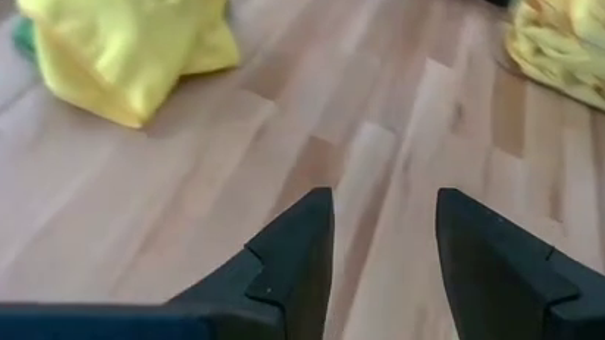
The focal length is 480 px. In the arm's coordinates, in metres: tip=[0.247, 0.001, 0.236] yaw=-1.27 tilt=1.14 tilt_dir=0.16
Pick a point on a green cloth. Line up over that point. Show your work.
Green cloth: pixel (25, 38)
Spot straight below the gripper: below the image
Gap right in the image ≈ -0.230 m
Gap up in the image ≈ 0.266 m
Image right, in the arm's axes = (cos(yaw), sin(yaw)) = (cos(-1.27), sin(-1.27)) = (0.296, -0.955)
Image up, in the arm's axes = (-sin(yaw), cos(yaw)) = (0.955, 0.296)
Move = gap right × image right + gap up × image up = -0.230 × (0.296, -0.955) + 0.266 × (0.955, 0.296) = (0.186, 0.298) m
Target = tip + move = (0.247, 0.001) + (0.186, 0.298) = (0.433, 0.299) m
Distance to move = √(0.186² + 0.298²) = 0.351 m
Lined up before the move (within 0.02 m)? 0.351 ≥ 0.02, so no
